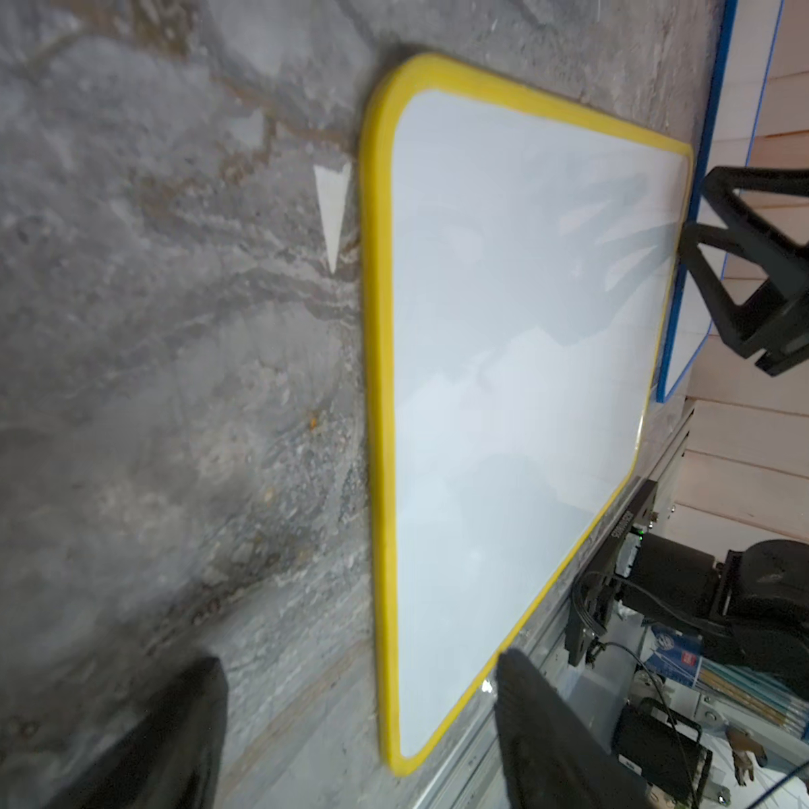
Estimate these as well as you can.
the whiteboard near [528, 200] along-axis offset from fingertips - 10.0 cm
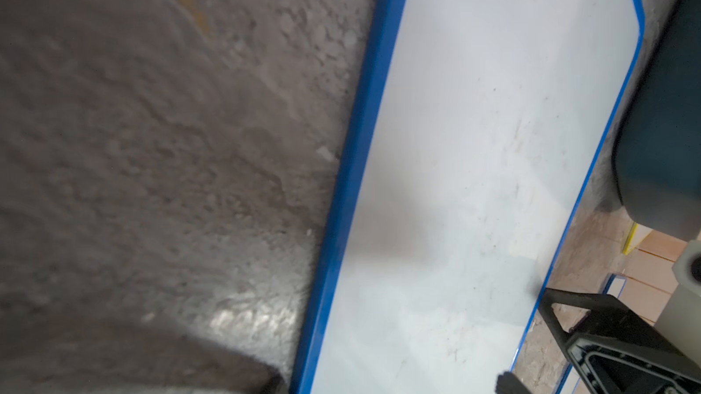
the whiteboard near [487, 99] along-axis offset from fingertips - 5.4 cm
